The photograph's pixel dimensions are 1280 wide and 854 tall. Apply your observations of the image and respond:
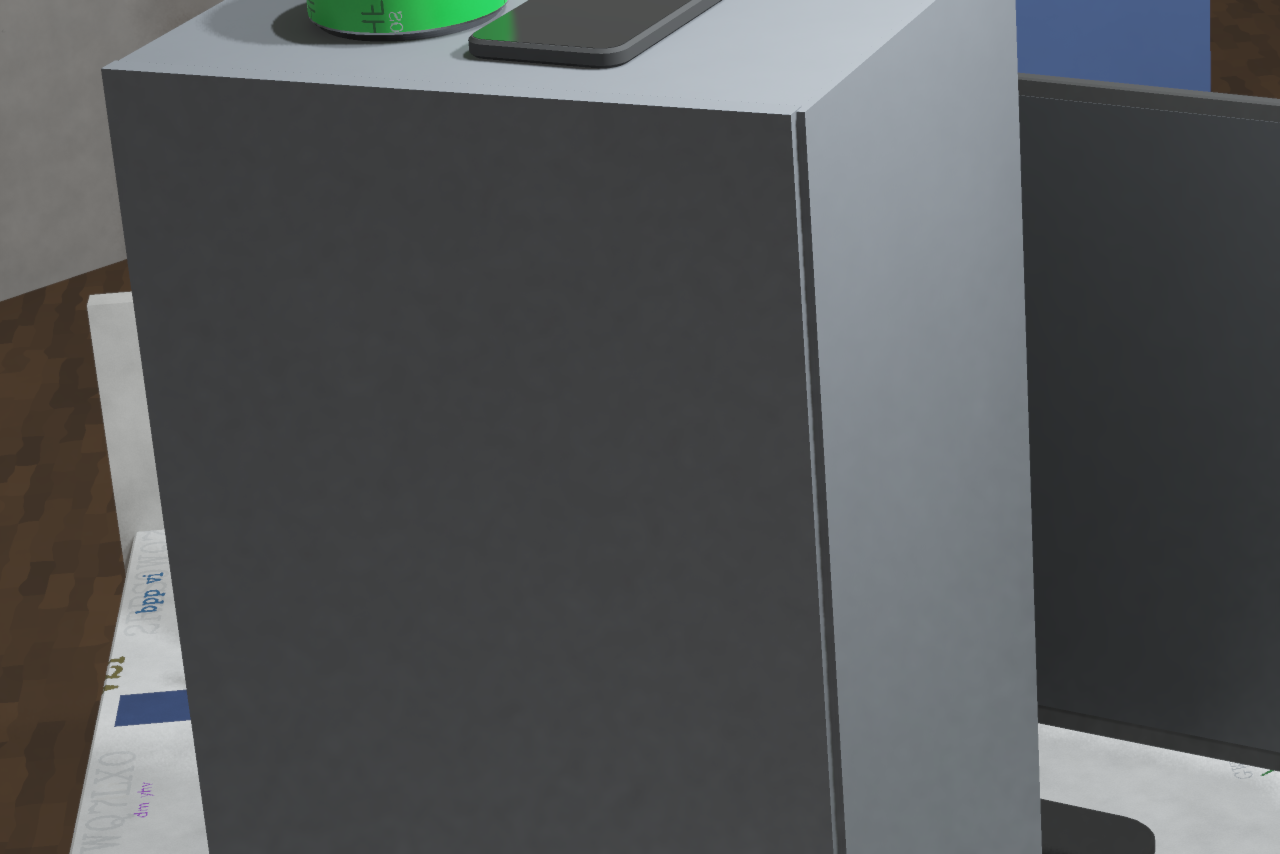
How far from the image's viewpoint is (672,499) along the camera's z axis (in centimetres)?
140.3

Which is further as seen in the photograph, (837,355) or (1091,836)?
(1091,836)

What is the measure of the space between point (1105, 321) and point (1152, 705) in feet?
0.689

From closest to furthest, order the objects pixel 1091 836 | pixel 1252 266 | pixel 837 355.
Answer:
pixel 837 355
pixel 1252 266
pixel 1091 836

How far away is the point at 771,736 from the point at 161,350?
30.5 centimetres

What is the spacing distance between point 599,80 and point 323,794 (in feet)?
1.186

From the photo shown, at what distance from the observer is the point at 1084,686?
1.813 meters

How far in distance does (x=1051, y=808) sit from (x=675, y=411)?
64.5cm

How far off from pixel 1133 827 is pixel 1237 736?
16.7 cm

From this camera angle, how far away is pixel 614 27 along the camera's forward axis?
4.623 ft

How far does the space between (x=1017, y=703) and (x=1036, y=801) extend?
0.069 m

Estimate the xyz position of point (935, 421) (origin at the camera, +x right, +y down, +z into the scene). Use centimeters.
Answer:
(12.6, -0.2, 149.3)

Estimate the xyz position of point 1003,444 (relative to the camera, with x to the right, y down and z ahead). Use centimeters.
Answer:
(16.4, 0.8, 158.4)

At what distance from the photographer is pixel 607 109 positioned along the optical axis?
52.98 inches

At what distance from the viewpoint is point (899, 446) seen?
4.770ft

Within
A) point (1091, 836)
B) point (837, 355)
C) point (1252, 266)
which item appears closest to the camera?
point (837, 355)

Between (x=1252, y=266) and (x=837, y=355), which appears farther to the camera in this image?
(x=1252, y=266)

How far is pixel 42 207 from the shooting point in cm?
473.8

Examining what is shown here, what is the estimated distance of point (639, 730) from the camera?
4.773 ft

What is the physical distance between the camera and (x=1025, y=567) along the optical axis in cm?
163.4

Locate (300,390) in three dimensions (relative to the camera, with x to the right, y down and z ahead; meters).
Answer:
(-0.141, -0.015, 1.458)

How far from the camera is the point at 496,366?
55.63 inches
